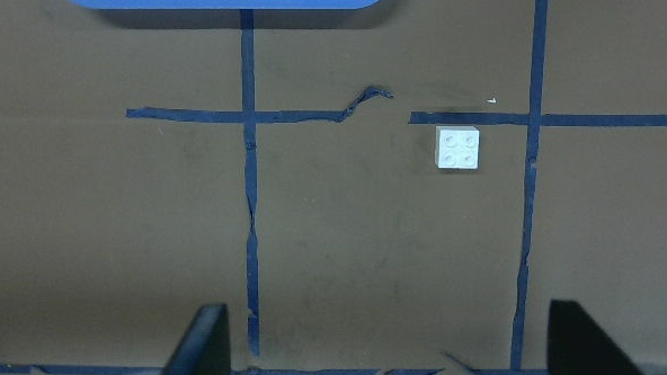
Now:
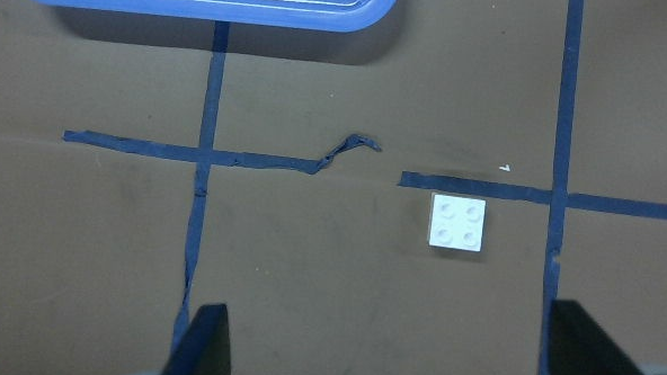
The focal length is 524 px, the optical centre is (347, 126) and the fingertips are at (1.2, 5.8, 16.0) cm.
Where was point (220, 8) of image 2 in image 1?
out of view
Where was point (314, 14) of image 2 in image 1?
out of view
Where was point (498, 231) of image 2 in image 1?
[489, 149]
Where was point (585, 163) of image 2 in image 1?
[554, 90]
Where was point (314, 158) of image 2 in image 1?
[340, 109]
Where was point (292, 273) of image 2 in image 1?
[332, 198]
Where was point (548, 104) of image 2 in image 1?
[523, 45]
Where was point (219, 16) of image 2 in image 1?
[245, 5]
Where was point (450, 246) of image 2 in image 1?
[454, 167]
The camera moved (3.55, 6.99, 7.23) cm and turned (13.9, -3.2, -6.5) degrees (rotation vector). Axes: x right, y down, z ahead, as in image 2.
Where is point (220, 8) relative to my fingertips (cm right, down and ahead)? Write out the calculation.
Same point in image 1: out of view, so can't triangulate
Depth ≈ 33.4 cm
Right of the camera = (x - centre x) * depth / focal length = (220 - 347) * 33.4 / 524 = -8.1 cm
Down from the camera = (y - centre y) * depth / focal length = (8 - 126) * 33.4 / 524 = -7.5 cm
From the fingertips = (right, down, depth) - fingertips = (-8.1, -7.5, 33.4) - (1.2, 5.8, 16.0) = (-9.3, -13.3, 17.4) cm
Between the fingers? no
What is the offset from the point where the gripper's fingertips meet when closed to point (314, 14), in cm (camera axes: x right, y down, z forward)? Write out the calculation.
Same point in image 1: out of view, so can't triangulate
Depth ≈ 32.7 cm
Right of the camera = (x - centre x) * depth / focal length = (314 - 347) * 32.7 / 524 = -2.1 cm
Down from the camera = (y - centre y) * depth / focal length = (14 - 126) * 32.7 / 524 = -7.0 cm
From the fingertips = (right, down, depth) - fingertips = (-2.1, -7.0, 32.7) - (1.2, 5.8, 16.0) = (-3.3, -12.8, 16.7) cm
Between the fingers? no
